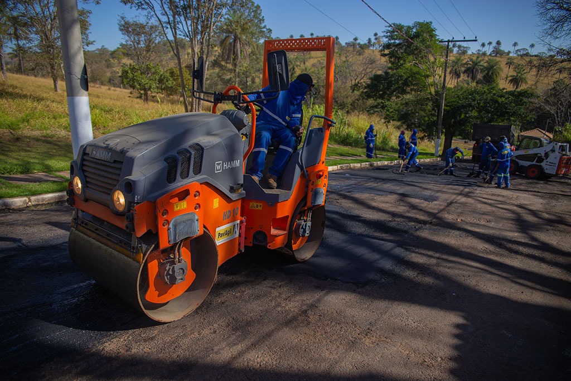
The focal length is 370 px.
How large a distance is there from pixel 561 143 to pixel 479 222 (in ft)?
37.3

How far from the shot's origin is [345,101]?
41.0 m

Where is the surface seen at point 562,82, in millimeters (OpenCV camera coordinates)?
(17670, -6904, 23328)

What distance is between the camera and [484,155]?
607 inches

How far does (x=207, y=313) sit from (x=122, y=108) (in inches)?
655

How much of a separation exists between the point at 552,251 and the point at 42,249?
7.98 meters

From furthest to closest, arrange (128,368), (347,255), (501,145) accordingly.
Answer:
(501,145) → (347,255) → (128,368)

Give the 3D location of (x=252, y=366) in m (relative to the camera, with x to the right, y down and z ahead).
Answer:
(-0.25, 1.36, 2.83)

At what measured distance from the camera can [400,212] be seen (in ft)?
27.8

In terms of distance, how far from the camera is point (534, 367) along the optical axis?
311 centimetres

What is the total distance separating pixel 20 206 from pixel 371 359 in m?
6.47

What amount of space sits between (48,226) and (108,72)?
5929 cm

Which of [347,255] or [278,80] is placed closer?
[278,80]

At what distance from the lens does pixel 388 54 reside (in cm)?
4000

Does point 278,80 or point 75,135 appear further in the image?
point 75,135

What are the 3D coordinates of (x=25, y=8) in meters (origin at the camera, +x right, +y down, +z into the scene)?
(-14.63, -10.26, 20.56)

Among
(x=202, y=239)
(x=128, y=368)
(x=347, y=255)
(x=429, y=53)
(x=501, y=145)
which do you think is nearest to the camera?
(x=128, y=368)

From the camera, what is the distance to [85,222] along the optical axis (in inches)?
130

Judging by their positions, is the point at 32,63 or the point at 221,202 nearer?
the point at 221,202

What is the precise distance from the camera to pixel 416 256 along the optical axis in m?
5.65

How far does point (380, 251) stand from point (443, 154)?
2588 centimetres

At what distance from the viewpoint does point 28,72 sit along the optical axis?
42031 mm

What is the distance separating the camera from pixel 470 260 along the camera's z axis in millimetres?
5664
